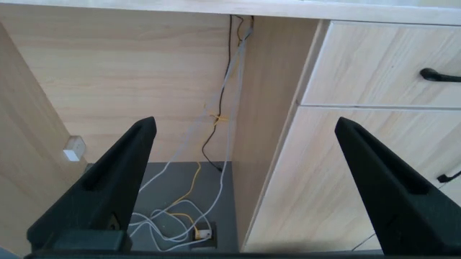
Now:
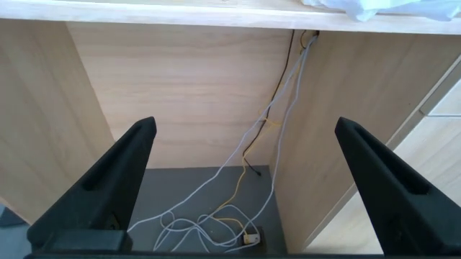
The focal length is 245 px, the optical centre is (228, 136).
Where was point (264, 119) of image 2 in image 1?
[216, 114]
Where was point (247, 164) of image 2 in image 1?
[207, 160]
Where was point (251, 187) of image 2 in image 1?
[210, 183]
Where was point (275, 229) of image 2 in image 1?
[229, 226]
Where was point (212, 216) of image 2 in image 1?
[166, 211]
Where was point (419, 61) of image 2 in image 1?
[294, 49]
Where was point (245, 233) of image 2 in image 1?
[195, 228]
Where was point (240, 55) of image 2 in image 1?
[180, 47]
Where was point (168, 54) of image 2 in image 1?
[107, 46]
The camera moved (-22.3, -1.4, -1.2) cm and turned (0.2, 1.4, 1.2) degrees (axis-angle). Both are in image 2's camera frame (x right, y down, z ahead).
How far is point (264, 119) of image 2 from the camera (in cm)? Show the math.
Same point in image 1: (216, 114)
Lens distortion: small
Corrected for the turn = (216, 114) rotated by (-0.2, -1.4, -1.2) degrees = (210, 115)
Shift in x = 210 - 264 = -54 px
Pixels from centre = 210 - 228 = -18 px
Depth = (focal length * move right - pixels from centre * move ahead) / shift = (245 * (-22.3) - (-18) * (-1.2)) / (-54) = (-5463.5 - 21.6) / (-54) = -5485.1 / (-54) = 101.6 cm
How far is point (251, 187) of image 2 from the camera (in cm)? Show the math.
Same point in image 1: (210, 183)
Lens distortion: small
Corrected for the turn = (210, 183) rotated by (-0.2, -1.4, -1.2) degrees = (205, 184)
Shift in x = 205 - 251 = -46 px
Pixels from centre = 205 - 228 = -23 px
Depth = (focal length * move right - pixels from centre * move ahead) / shift = (245 * (-22.3) - (-23) * (-1.2)) / (-46) = (-5463.5 - 27.6) / (-46) = -5491.1 / (-46) = 119.4 cm
